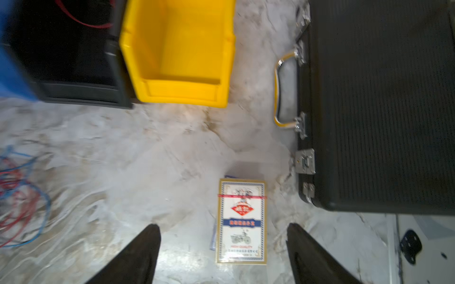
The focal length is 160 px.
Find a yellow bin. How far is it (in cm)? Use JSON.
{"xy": [177, 37], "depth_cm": 25.9}
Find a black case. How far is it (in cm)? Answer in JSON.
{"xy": [376, 86], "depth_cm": 19.4}
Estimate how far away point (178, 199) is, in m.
0.23
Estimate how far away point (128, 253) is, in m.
0.07
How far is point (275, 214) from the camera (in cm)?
22.6
